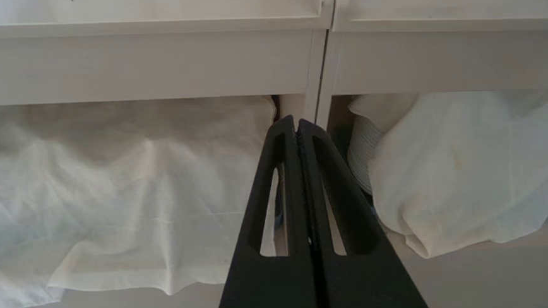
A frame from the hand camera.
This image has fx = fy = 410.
1. Does the surface at (382, 153) lie beyond 100 centimetres of the camera? Write 1 for yes and 0 for no.
0
2. Is the surface at (119, 110) nearer to the point the photo was taken from than the surface at (450, 41)? Write 1 for yes and 0 for no.
0
3. For the surface at (218, 226) and the surface at (16, 93), whose distance to the camera is larger?
the surface at (218, 226)
